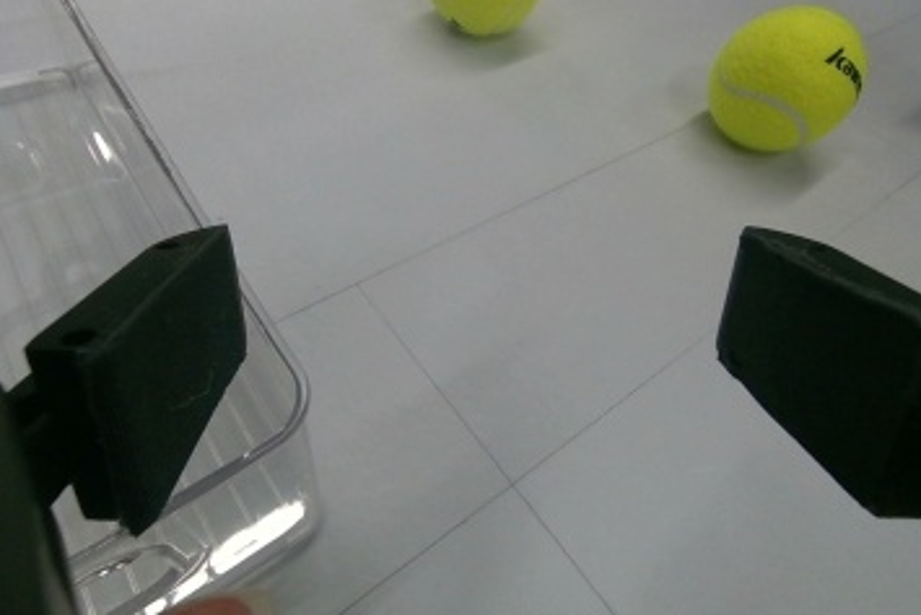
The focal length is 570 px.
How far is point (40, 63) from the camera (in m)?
0.270
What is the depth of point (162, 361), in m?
0.073
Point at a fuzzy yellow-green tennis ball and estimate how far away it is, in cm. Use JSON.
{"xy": [787, 76], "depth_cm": 24.9}
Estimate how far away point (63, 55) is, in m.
0.276
